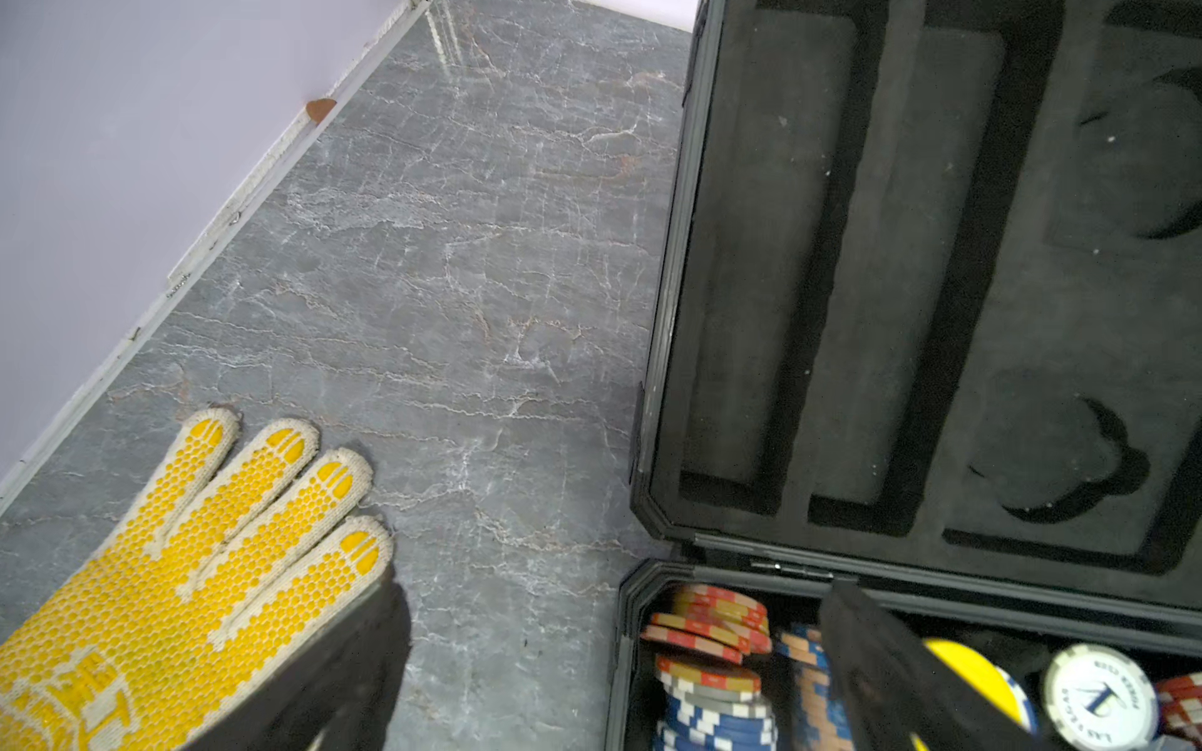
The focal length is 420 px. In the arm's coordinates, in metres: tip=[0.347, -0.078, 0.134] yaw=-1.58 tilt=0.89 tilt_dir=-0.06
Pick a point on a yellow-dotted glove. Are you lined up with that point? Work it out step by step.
Yellow-dotted glove: at (219, 577)
Spot straight below the gripper: (587, 589)
Gap right in the image ≈ -0.171 m
Gap up in the image ≈ 0.006 m
Image right, in the arm's axes = (cos(yaw), sin(yaw)) = (cos(-1.58), sin(-1.58)) = (-0.009, -1.000)
Image up, in the arm's axes = (-sin(yaw), cos(yaw)) = (1.000, -0.009)
Move = gap right * image right + gap up * image up = -0.171 * (-0.009, -1.000) + 0.006 * (1.000, -0.009) = (0.008, 0.171) m
Target = tip + move = (0.347, -0.078) + (0.008, 0.171) = (0.355, 0.093) m
Length of the move = sqrt(0.008^2 + 0.171^2) = 0.171 m
Lined up (within 0.02 m)? 0.171 >= 0.02, so no
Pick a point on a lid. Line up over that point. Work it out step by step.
Lid: at (933, 387)
Spot straight below the gripper: (587, 589)
Gap right in the image ≈ 0.125 m
Gap up in the image ≈ 0.066 m
Image right, in the arm's axes = (cos(yaw), sin(yaw)) = (cos(-1.58), sin(-1.58)) = (-0.009, -1.000)
Image up, in the arm's axes = (-sin(yaw), cos(yaw)) = (1.000, -0.009)
Move = gap right * image right + gap up * image up = 0.125 * (-0.009, -1.000) + 0.066 * (1.000, -0.009) = (0.065, -0.126) m
Target = tip + move = (0.347, -0.078) + (0.065, -0.126) = (0.412, -0.204) m
Length of the move = sqrt(0.065^2 + (-0.126)^2) = 0.142 m
Lined up before the move (within 0.02 m)? 0.142 >= 0.02, so no
